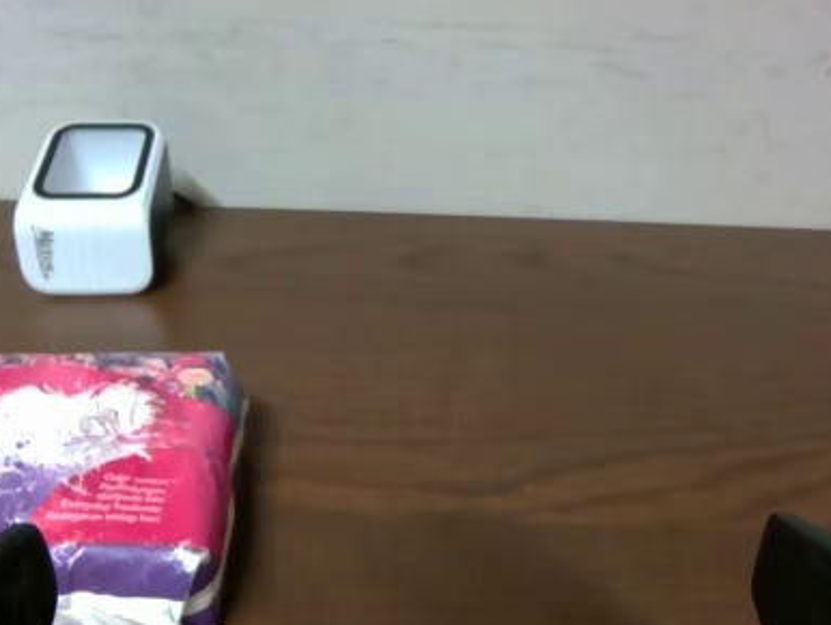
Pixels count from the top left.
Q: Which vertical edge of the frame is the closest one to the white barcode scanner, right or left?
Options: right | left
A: left
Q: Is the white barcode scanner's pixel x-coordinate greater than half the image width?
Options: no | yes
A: no
